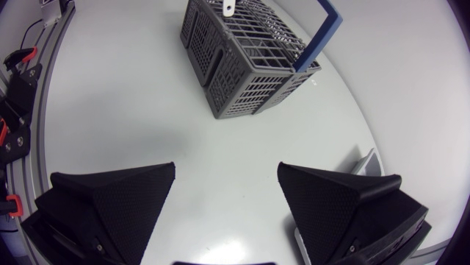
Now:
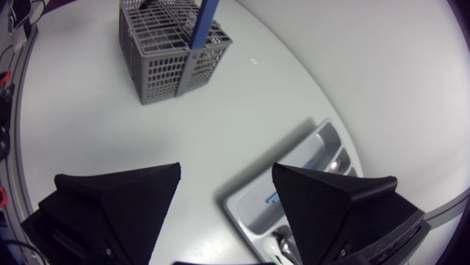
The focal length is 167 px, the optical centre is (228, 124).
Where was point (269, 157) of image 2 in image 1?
hidden
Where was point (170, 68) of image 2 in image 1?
[266, 86]
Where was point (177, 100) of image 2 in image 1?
[251, 118]
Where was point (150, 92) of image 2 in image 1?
[233, 107]
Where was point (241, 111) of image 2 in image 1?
[307, 136]
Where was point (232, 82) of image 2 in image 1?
[299, 104]
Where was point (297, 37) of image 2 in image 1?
[347, 62]
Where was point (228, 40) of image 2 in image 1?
[318, 66]
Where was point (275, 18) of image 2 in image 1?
hidden
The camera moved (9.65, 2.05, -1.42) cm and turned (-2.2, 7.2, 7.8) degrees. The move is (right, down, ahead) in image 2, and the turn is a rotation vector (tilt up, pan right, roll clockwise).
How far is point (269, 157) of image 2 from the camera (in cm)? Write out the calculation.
In image 1: hidden, so can't triangulate
Estimated depth ≈ 32.3 cm
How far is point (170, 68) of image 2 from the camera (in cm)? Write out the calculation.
In image 1: (266, 86)
Lens distortion: too large to triangulate
Estimated depth ≈ 21.6 cm
